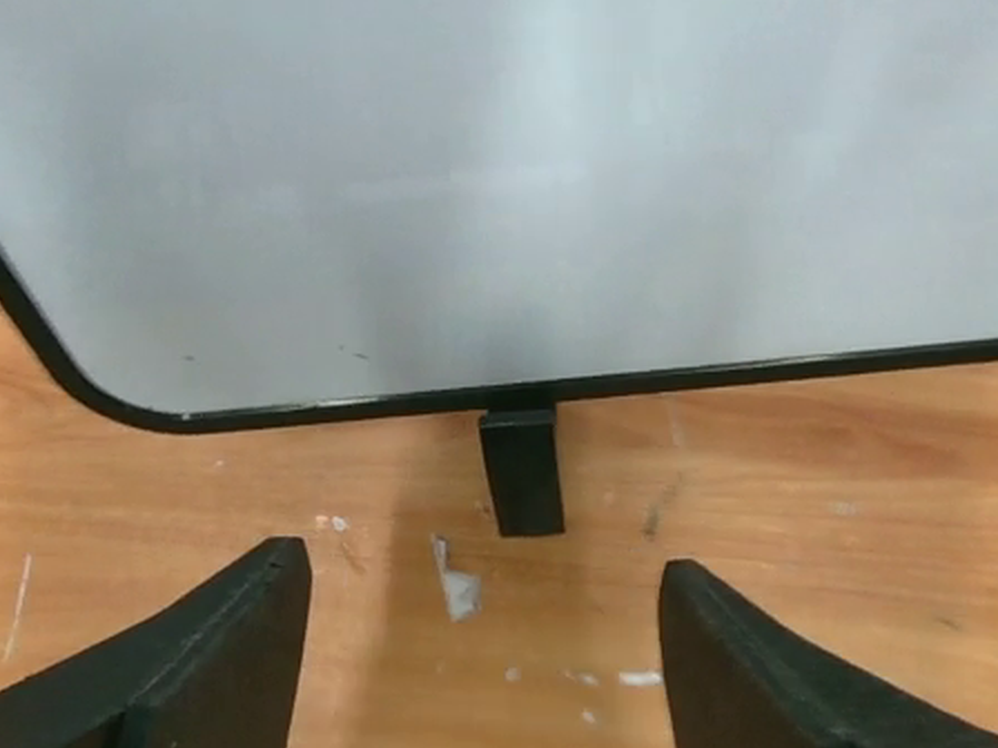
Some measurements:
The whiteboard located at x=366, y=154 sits 6 centimeters from the gripper's fingertips.
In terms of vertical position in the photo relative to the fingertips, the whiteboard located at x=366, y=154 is further up.
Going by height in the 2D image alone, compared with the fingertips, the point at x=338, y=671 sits lower.
